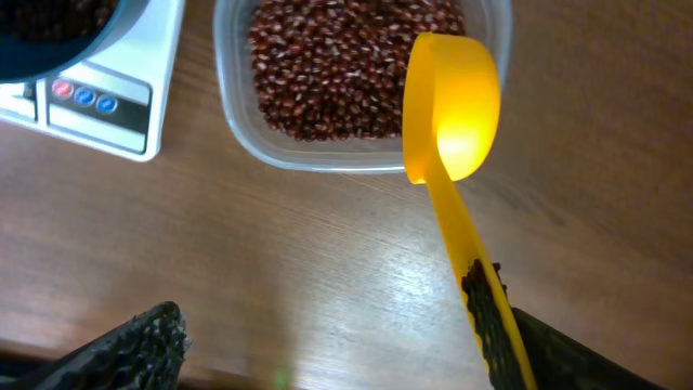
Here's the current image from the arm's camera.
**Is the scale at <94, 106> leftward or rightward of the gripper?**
Left

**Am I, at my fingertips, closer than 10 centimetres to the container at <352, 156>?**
No

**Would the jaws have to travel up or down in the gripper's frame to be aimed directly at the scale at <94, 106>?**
Up

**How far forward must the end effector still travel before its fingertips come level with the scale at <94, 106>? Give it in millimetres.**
Roughly 173 millimetres

